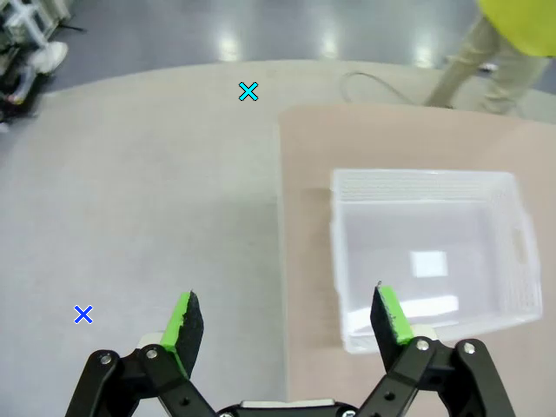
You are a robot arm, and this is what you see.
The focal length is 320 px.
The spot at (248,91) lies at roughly 1.61m from the camera.
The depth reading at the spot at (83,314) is 1.21m.
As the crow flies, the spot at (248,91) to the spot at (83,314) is 1.40m.
